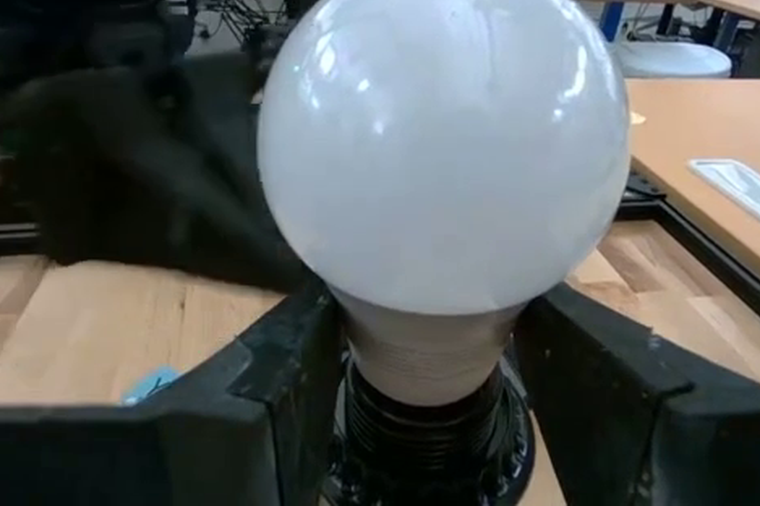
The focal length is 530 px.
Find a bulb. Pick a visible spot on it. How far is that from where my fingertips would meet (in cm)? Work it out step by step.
Where the fingertips would meet: at (429, 302), depth ≈ 10.9 cm
Bulb: at (441, 135), depth ≈ 6.3 cm
Ahead = object depth - fingertip depth = 6.3 - 10.9 = -4.6 cm
Right of the fingertips ≈ -0.3 cm
Down from the fingertips ≈ -2.8 cm
Straight-line distance = √(ahead² + right² + down²) = √((-4.6)² + (-0.3)² + (-2.8)²) = 5.4 cm
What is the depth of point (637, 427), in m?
0.06
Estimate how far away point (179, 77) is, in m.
0.16
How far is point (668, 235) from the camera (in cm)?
54.6
